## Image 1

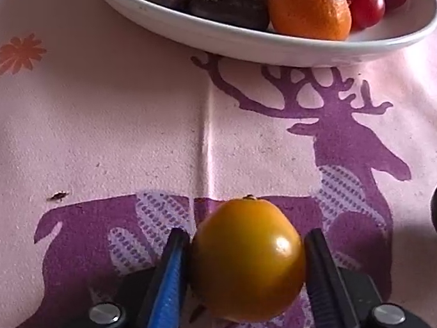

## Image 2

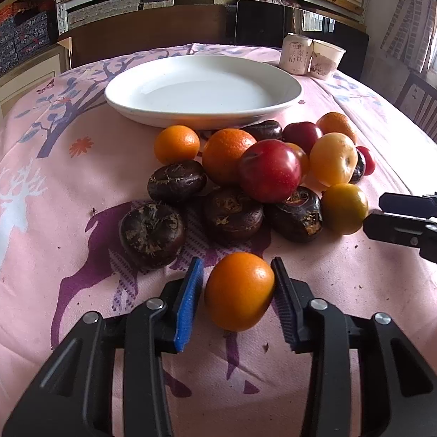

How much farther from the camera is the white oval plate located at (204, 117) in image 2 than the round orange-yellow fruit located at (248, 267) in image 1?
6 centimetres
